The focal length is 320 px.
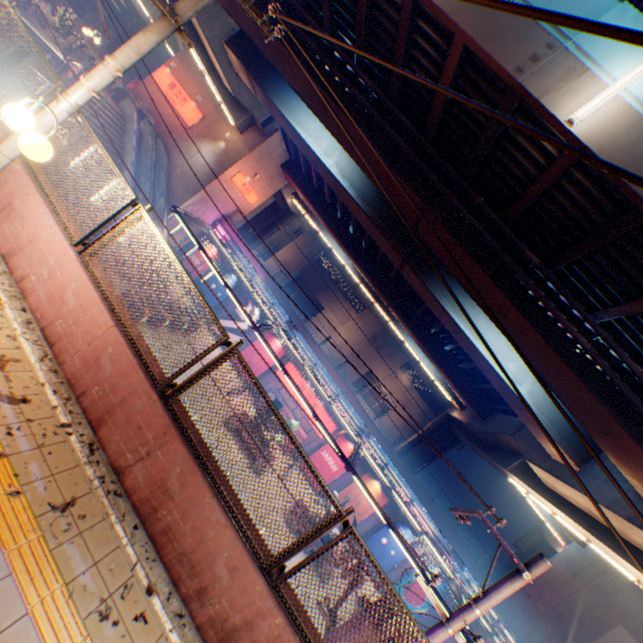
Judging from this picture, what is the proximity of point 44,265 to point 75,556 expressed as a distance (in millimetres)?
3864

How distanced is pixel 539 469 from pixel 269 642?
16096 mm

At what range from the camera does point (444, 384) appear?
29953 mm

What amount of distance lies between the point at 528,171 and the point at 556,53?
7.35 feet

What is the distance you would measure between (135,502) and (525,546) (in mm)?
40456

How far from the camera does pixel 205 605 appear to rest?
379cm

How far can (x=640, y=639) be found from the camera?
15938 mm

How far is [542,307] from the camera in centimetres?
909

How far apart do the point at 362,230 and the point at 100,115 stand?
1887 centimetres

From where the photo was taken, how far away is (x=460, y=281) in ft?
37.0

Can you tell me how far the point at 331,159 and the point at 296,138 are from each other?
299 centimetres

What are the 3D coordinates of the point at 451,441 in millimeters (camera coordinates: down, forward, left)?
(12533, 33562, -13582)

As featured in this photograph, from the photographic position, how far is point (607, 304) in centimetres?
848

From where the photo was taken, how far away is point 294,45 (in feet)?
37.3

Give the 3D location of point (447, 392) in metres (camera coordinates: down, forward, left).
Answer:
(6.57, 29.83, -11.70)

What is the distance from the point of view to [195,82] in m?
27.5

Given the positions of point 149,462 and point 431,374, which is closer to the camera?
point 149,462

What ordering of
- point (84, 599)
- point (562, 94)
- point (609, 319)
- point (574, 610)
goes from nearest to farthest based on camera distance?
point (84, 599) < point (562, 94) < point (609, 319) < point (574, 610)

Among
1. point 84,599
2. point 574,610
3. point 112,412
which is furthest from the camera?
point 574,610

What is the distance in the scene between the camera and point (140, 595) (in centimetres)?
351

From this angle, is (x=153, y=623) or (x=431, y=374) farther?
(x=431, y=374)

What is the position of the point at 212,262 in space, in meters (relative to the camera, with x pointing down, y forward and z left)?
(-2.71, 14.84, 5.03)

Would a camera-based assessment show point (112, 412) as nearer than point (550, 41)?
Yes
